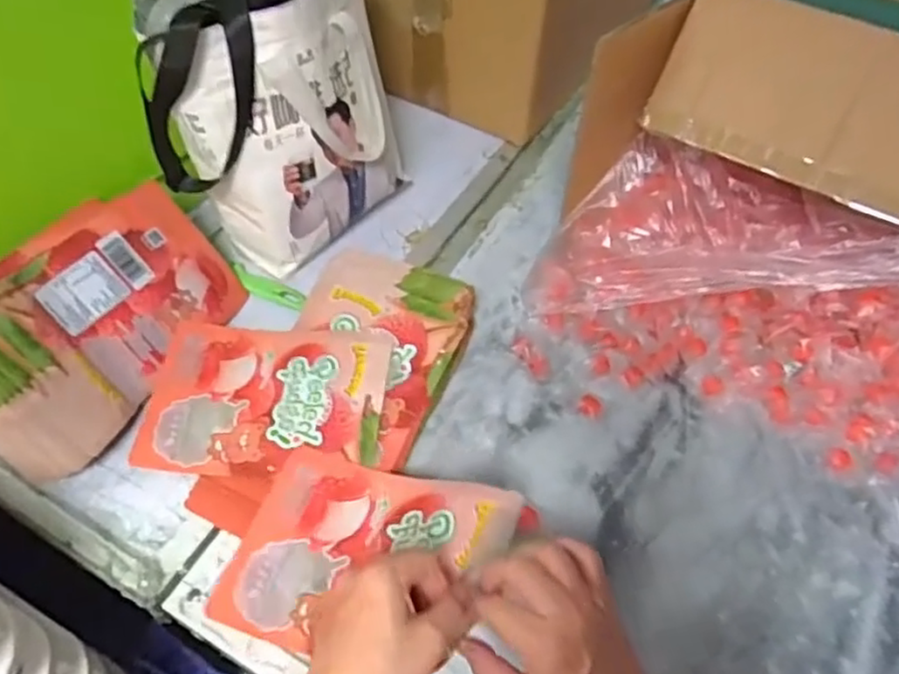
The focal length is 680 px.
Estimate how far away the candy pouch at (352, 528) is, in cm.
53.7
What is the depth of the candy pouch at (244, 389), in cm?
65.0
